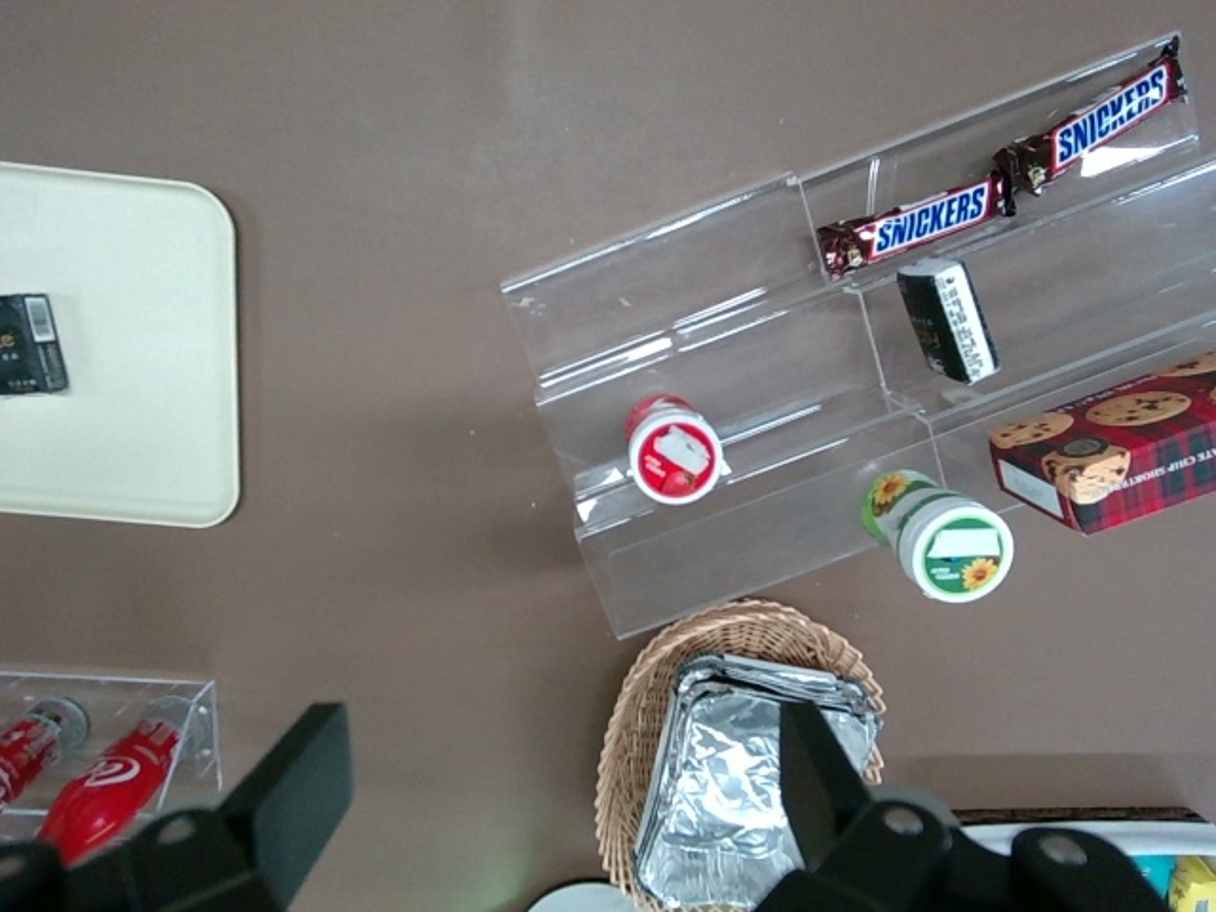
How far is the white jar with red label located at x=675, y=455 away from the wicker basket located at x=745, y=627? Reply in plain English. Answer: The distance is about 252 mm.
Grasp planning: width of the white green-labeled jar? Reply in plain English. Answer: I'd put it at 47 mm.
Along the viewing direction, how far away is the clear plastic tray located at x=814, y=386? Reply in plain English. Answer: 574 mm.
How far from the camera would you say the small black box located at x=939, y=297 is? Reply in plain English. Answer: The camera is 432 mm from the small black box located at x=939, y=297.
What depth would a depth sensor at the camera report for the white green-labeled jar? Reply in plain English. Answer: Approximately 366 mm.
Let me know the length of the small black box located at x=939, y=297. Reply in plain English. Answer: 76 mm, roughly.
